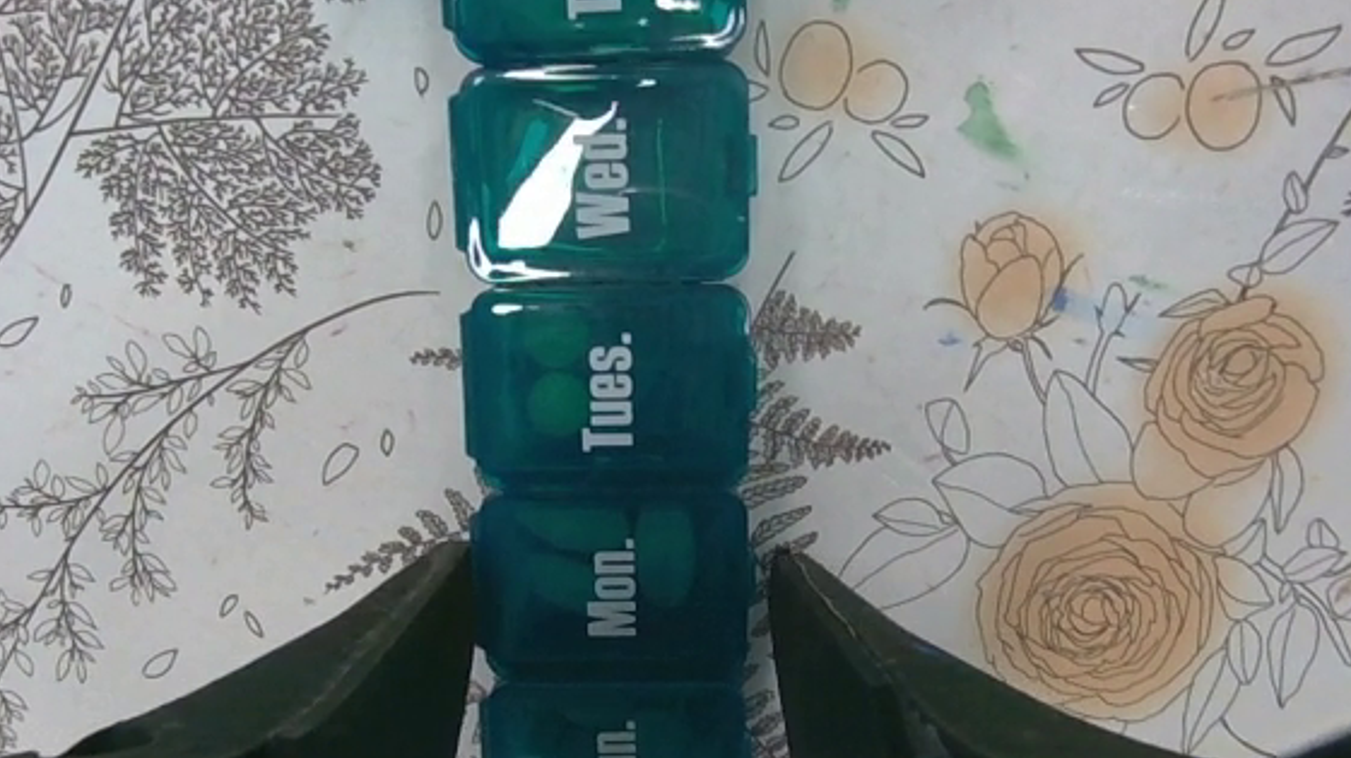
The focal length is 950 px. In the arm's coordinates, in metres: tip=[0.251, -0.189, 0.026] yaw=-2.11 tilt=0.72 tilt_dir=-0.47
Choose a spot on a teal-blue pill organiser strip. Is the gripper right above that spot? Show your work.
Teal-blue pill organiser strip: pixel (593, 172)
Spot straight below the gripper: (622, 570)
Offset right in the picture ≈ -0.003 m
Offset up in the picture ≈ 0.059 m
Picture right, in the arm's axes = (cos(yaw), sin(yaw)) = (cos(-2.11), sin(-2.11)) = (-0.513, -0.858)
Picture up, in the arm's axes = (-sin(yaw), cos(yaw)) = (0.858, -0.513)
Move = offset right · picture right + offset up · picture up = -0.003 · (-0.513, -0.858) + 0.059 · (0.858, -0.513) = (0.052, -0.028) m
Goal = tip + move = (0.251, -0.189) + (0.052, -0.028) = (0.303, -0.217) m
Distance to move = √(0.052² + (-0.028)²) = 0.059 m
Lined up (within 0.02 m)? 0.059 ≥ 0.02, so no
